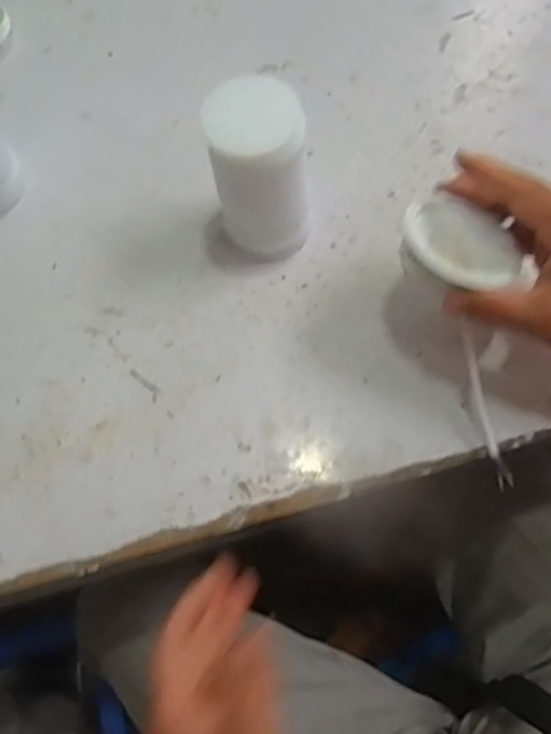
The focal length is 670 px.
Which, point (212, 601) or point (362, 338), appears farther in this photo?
point (362, 338)

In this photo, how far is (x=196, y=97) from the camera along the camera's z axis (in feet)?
1.713

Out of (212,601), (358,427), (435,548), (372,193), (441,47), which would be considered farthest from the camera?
(435,548)

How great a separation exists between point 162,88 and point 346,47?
153mm

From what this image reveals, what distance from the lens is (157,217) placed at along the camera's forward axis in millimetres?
483

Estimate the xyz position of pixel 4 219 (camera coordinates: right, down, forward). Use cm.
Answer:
(-20.2, -11.0, 48.6)

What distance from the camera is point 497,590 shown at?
20.63 inches

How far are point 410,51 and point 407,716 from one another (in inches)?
20.15

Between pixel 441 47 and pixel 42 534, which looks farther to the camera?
pixel 441 47

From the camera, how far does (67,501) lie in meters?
0.411

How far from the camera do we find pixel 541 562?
1.623 ft

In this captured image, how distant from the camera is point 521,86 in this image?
0.526 metres

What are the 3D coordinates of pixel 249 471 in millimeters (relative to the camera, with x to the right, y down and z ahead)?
(-17, 65, 416)

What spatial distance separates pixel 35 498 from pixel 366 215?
0.298 m

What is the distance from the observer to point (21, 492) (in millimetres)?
414

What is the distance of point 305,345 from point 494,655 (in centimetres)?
25.8

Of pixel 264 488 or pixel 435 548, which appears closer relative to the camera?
pixel 264 488

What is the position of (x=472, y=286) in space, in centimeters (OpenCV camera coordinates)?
(10.6, -4.4, 36.7)

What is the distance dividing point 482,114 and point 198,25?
0.245 m

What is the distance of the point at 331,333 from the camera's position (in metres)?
0.451

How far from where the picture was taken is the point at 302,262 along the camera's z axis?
0.470 m

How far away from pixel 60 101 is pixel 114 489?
0.322 metres

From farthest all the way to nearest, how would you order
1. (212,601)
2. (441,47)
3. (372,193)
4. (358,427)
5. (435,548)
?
(435,548)
(441,47)
(372,193)
(358,427)
(212,601)
